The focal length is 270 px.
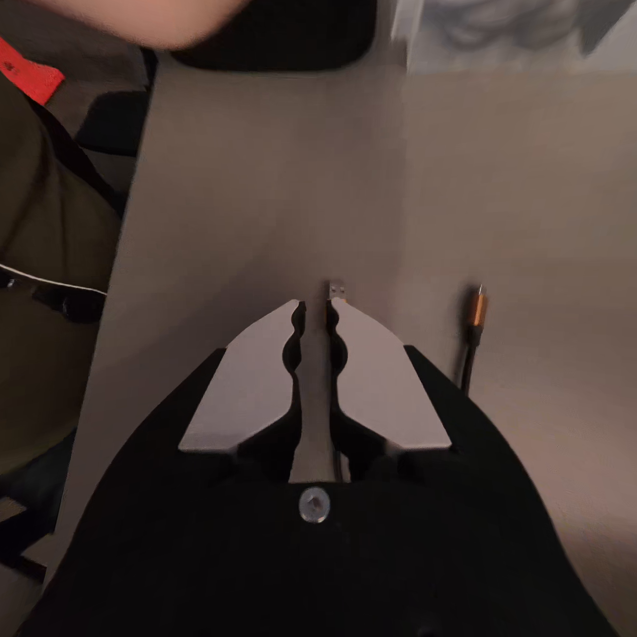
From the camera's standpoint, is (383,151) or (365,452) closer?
(365,452)

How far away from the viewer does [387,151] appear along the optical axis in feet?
0.68

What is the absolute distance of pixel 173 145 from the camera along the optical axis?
0.22 m

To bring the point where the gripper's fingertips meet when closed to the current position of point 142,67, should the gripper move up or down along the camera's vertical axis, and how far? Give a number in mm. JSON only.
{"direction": "up", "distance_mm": 1126}

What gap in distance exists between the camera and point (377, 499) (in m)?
0.05

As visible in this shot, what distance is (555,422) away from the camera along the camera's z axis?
6.23 inches

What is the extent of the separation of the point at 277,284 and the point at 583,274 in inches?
8.04

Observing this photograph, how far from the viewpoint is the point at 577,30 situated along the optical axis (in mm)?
187

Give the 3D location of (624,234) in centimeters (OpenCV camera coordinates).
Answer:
(20.8, -5.7, 18.2)

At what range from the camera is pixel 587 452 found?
0.15 meters

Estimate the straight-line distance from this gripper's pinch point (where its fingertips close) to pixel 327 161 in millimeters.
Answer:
131

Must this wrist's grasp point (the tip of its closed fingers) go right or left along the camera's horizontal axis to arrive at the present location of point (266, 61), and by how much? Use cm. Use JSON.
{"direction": "left", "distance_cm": 4.2}

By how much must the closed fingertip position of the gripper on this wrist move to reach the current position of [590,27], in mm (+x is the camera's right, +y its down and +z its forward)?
(190, -195, 40)

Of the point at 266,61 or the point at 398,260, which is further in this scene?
the point at 266,61

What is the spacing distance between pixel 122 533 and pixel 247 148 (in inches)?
9.47

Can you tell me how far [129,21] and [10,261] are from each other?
0.619ft

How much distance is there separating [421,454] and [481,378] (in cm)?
12.9

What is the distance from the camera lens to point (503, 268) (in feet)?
0.59

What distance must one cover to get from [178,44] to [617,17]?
30.6 centimetres

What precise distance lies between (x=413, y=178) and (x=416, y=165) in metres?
0.01

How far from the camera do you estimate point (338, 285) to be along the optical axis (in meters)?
0.18

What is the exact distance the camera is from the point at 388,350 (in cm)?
9.5

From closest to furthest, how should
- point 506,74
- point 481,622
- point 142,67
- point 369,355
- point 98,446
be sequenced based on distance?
point 481,622 < point 369,355 < point 98,446 < point 506,74 < point 142,67

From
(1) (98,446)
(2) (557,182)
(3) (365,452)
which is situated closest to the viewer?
(3) (365,452)

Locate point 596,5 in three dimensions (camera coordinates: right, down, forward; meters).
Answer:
(0.180, -0.203, 0.173)

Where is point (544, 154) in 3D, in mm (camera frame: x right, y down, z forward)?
(168, -122, 199)

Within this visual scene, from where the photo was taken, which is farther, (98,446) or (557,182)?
(557,182)
